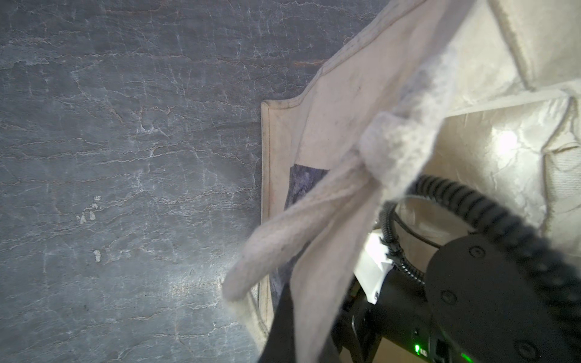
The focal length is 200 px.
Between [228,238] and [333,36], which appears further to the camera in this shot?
[333,36]

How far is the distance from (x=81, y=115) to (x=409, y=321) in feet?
1.308

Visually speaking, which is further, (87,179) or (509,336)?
(87,179)

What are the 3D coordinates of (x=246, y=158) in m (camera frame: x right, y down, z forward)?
(-0.071, -0.030, 0.306)

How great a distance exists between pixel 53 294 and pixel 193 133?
24.7 centimetres

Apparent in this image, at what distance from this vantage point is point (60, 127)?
241mm

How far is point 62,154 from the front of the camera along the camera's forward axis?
0.799 feet

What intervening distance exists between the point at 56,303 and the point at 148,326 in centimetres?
10.7

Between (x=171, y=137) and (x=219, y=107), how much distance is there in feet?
0.250

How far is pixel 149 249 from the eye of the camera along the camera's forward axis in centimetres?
27.5

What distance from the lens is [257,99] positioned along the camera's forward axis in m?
0.306

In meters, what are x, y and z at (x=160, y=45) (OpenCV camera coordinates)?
(-0.174, -0.163, 0.266)

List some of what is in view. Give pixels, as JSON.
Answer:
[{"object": "cream strap handle", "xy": [314, 220]}]

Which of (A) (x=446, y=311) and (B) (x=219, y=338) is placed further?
(B) (x=219, y=338)

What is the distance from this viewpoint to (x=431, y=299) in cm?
10.3

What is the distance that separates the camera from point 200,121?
28.5 centimetres

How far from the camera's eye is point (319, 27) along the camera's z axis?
328mm

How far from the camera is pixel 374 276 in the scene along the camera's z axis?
0.184m
